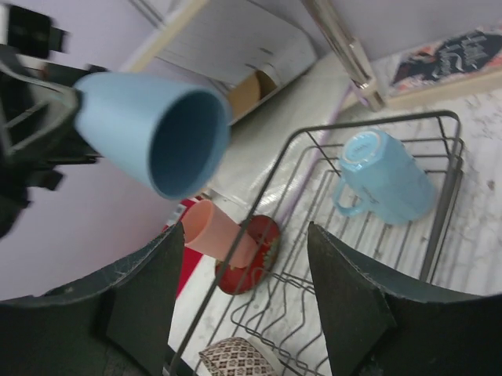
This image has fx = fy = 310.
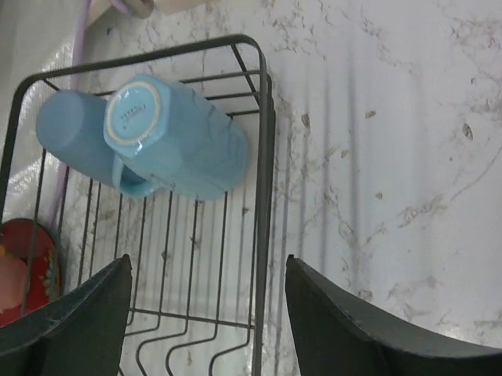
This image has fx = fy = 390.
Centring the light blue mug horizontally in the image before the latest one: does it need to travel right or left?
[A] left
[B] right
A
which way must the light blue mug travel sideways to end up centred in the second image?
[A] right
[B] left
A
